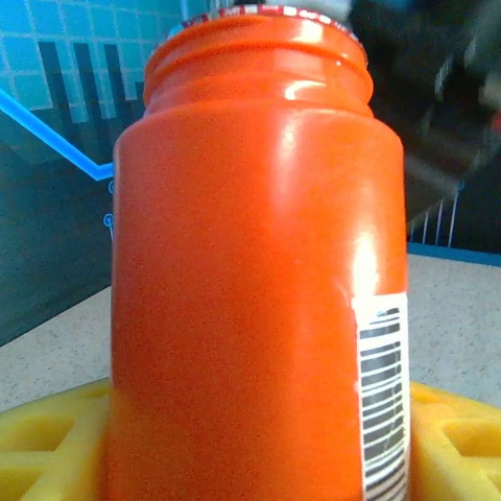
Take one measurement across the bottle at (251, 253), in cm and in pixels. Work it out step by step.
Physical span ≈ 4.5 cm
Edge pixels: (113, 253), (406, 253)
Apparent span = 406 − 113 = 293 px
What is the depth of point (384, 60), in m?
0.135
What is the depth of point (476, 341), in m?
0.388
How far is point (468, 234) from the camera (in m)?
0.593
